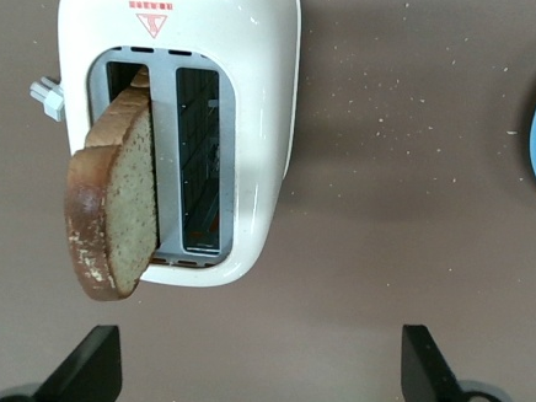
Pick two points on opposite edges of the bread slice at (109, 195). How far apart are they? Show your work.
Real span ≈ 10.2 cm
Edges: (105, 112), (115, 299)
Apparent span = sqrt((115 - 105)^2 + (299 - 112)^2) = 187 px
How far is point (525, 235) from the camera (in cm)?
47.8
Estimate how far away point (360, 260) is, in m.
0.51
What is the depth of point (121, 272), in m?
0.26
